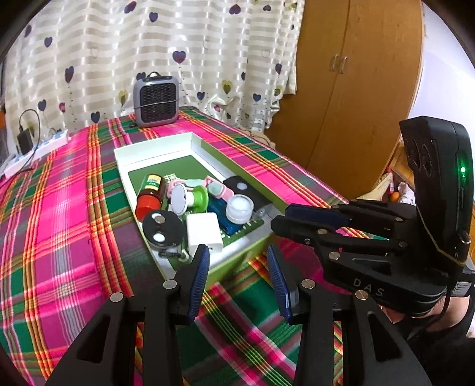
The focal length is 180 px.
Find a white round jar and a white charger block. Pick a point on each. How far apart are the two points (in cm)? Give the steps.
White round jar: at (240, 209), depth ≈ 18.1 cm
White charger block: at (204, 230), depth ≈ 17.3 cm
Gap in the image plane ≈ 4.0 cm
Depth gap = 18.1 - 17.3 = 0.8 cm
Total distance = sqrt(gap in the image plane^2 + depth gap^2) = sqrt(4.0^2 + 0.8^2) = 4.1 cm
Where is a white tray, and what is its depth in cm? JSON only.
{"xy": [154, 148], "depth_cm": 28.2}
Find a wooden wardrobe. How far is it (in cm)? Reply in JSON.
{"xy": [356, 89], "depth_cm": 60.2}
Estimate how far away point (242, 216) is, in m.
0.184
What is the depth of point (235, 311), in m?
0.137
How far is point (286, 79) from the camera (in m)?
0.835
